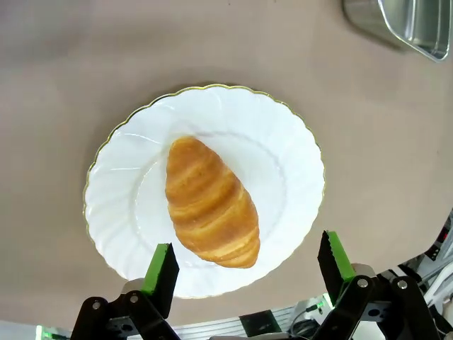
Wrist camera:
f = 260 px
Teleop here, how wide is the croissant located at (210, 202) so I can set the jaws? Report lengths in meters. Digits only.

0.06

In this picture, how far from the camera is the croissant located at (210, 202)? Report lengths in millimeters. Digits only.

185

